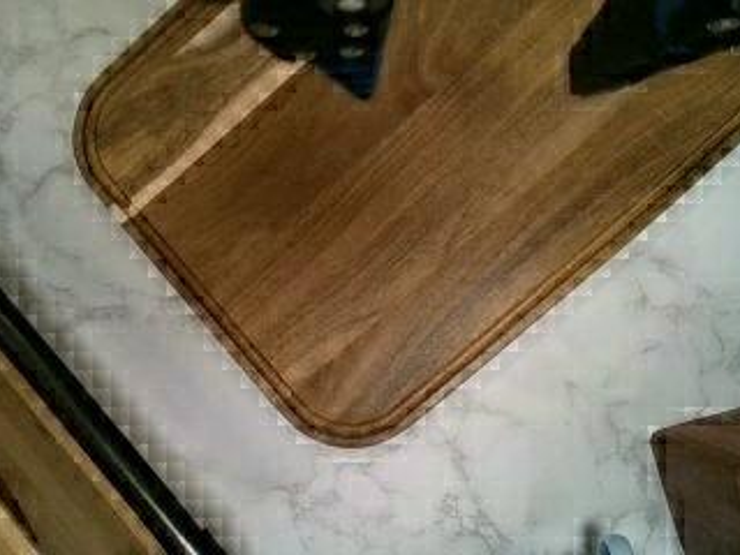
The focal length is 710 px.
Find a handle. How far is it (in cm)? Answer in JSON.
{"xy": [42, 371], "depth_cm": 39.2}
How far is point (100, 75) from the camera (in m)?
0.497
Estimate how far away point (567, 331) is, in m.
0.459
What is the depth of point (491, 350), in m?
0.447
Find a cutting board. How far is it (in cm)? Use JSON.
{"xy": [412, 253], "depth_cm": 45.6}
